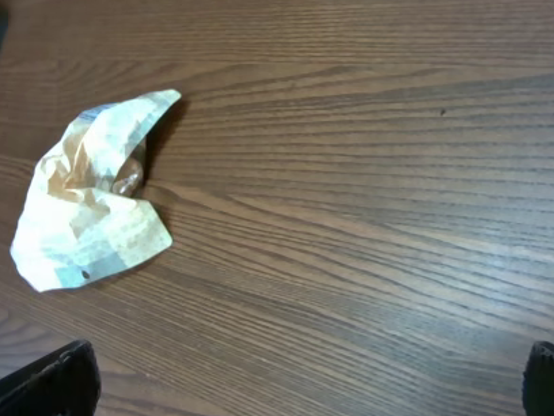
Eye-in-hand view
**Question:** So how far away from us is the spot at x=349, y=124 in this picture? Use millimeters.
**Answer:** It's roughly 337 mm from the lens.

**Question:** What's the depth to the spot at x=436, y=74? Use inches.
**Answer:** 12.3 in or so.

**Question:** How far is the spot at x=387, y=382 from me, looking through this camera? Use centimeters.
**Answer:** 28.4 cm.

